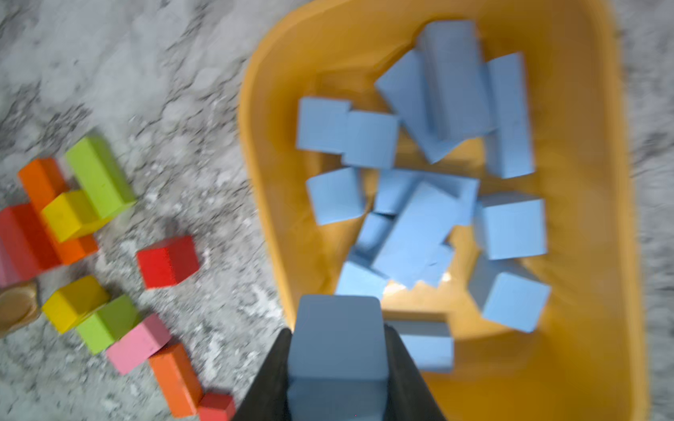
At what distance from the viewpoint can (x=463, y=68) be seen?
0.140 m

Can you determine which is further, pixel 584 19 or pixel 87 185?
pixel 87 185

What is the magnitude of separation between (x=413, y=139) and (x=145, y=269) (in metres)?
0.222

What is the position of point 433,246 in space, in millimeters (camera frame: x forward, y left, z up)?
(164, -58, -20)

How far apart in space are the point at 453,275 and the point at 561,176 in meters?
0.089

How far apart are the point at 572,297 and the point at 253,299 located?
22.4cm

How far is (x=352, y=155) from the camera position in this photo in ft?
0.525

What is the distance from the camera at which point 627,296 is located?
118 mm

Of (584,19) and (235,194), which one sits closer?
(584,19)

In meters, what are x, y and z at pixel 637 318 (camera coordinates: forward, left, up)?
(0.119, -0.132, -0.044)

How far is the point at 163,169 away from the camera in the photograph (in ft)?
0.749

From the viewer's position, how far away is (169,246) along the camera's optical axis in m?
0.212

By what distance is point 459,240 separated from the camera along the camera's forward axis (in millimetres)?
189

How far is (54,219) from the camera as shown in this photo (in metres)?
0.224

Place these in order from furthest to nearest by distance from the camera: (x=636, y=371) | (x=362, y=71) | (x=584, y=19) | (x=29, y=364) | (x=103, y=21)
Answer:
(x=29, y=364)
(x=103, y=21)
(x=362, y=71)
(x=636, y=371)
(x=584, y=19)

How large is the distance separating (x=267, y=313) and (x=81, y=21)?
0.276 meters

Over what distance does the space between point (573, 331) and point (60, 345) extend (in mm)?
466

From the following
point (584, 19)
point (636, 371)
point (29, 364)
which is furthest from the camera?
point (29, 364)

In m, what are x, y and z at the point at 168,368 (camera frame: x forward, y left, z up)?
(0.253, 0.153, -0.133)

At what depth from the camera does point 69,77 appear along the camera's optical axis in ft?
0.750

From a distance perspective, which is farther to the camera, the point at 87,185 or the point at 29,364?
the point at 29,364

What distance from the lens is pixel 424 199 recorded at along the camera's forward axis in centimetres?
15.8

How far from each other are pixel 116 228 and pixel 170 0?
0.191 metres
